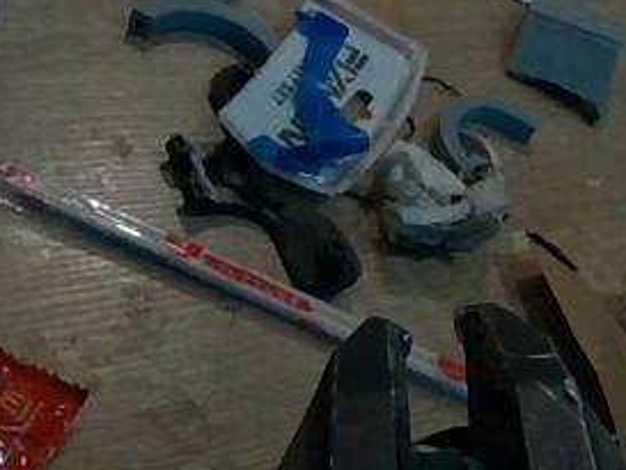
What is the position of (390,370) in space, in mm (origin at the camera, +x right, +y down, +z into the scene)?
(8, 13, 93)

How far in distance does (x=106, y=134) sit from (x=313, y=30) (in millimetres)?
98

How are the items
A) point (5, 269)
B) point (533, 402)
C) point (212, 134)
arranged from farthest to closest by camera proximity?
point (212, 134)
point (5, 269)
point (533, 402)

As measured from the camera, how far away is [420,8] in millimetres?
426

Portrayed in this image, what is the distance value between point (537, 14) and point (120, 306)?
262 millimetres

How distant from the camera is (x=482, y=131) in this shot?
370 millimetres

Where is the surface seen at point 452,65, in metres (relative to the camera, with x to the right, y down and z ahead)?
(0.061, -0.074, 0.400)

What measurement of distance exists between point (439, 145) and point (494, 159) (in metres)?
0.023

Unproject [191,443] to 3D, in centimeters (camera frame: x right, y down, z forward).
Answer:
(-2.9, 5.1, 23.0)

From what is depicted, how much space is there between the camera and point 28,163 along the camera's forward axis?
27.5 centimetres

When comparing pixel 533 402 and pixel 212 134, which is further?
pixel 212 134

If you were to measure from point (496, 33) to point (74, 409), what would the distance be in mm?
289

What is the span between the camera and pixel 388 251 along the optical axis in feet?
0.994

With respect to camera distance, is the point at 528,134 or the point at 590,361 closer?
the point at 590,361

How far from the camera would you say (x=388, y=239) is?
30.6cm

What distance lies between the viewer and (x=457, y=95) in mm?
381

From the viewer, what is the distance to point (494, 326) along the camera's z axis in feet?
0.304

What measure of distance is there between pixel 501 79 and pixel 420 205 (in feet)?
0.431

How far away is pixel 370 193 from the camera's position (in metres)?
0.313

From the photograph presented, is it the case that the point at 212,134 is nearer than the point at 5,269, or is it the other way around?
the point at 5,269

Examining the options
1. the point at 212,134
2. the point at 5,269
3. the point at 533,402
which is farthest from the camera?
the point at 212,134

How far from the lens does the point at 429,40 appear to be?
0.409m
